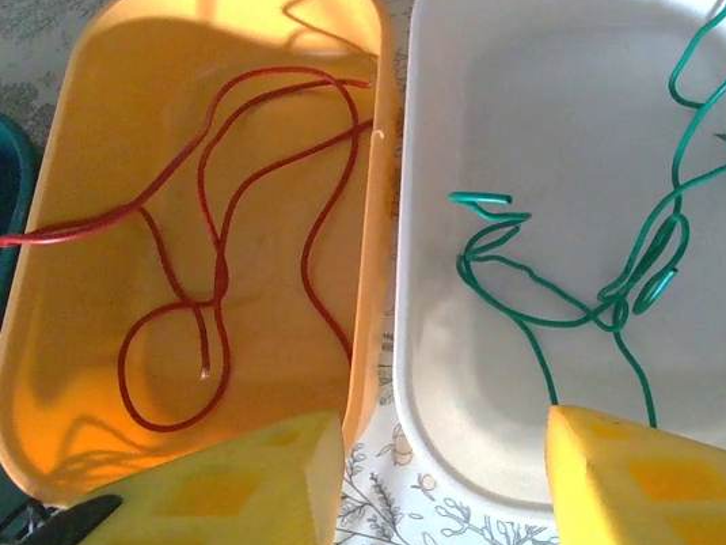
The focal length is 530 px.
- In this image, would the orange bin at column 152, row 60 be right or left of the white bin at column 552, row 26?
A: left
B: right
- A
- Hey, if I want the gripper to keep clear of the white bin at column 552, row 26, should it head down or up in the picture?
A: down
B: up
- A
